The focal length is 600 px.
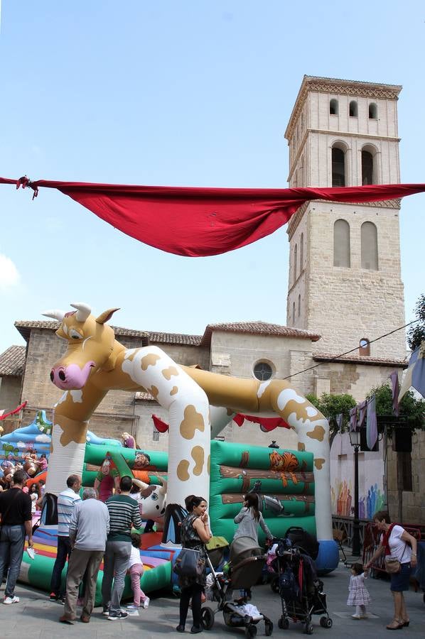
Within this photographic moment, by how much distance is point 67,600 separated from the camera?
6.62m

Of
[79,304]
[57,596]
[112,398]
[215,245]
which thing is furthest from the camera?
[112,398]

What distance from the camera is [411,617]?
814cm

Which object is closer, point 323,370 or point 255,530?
point 255,530

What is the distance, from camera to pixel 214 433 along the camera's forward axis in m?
14.1

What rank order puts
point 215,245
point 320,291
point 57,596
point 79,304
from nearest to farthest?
point 215,245, point 57,596, point 79,304, point 320,291

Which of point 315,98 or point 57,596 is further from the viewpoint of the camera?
point 315,98

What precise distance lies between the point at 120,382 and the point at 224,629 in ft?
16.1

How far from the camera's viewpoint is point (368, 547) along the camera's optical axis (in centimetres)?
1169

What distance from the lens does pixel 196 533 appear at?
6.59 metres

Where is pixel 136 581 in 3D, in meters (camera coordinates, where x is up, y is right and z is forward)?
(-3.30, -0.95, 7.61)

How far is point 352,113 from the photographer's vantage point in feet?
152

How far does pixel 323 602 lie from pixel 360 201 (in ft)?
15.7

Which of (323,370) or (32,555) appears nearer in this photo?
(32,555)

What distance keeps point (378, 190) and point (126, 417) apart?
994 inches

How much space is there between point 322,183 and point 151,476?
35479mm

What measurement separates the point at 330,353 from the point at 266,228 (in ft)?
108

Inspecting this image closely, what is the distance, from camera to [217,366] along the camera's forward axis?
106ft

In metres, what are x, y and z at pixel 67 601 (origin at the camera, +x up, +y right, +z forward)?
(-3.10, -1.59, 6.61)

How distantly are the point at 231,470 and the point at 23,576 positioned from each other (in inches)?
141

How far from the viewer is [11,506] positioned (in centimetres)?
750

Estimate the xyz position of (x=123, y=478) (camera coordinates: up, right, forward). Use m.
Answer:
(-1.92, -1.08, 7.30)

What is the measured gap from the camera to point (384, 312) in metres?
41.5
